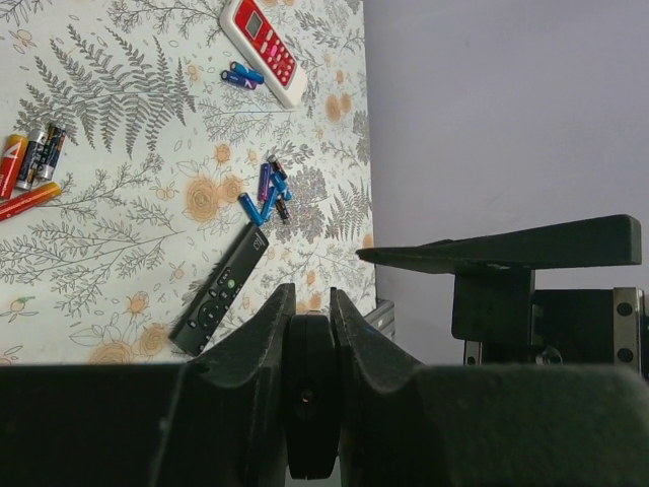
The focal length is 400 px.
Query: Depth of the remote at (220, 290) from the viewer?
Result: 40.5 cm
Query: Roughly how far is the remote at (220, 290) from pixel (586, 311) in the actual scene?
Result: 31.3 cm
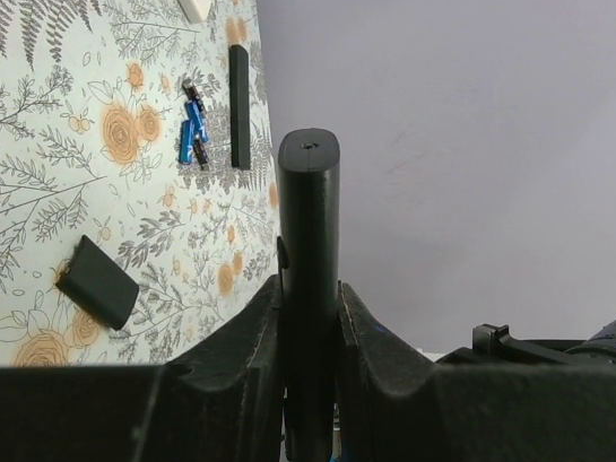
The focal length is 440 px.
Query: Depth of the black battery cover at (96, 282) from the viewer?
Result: 29.6 cm
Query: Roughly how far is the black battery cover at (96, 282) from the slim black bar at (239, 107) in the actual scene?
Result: 31.2 cm
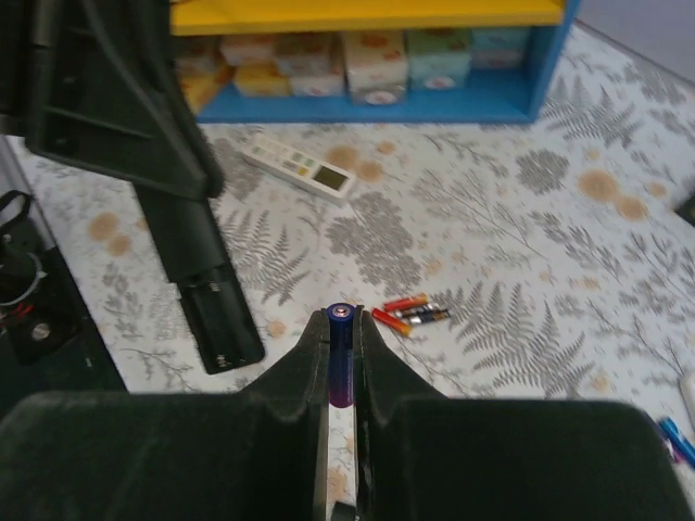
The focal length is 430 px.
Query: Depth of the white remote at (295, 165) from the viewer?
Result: 49.5 cm
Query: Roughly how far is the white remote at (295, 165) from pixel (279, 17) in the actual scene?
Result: 15.0 cm
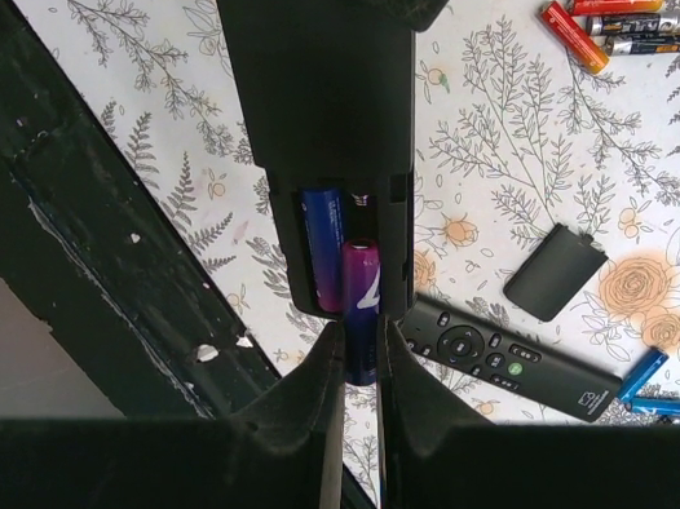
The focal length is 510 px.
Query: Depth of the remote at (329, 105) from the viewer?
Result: 10.8 cm
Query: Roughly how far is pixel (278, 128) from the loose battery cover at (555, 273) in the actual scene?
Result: 24.0 cm
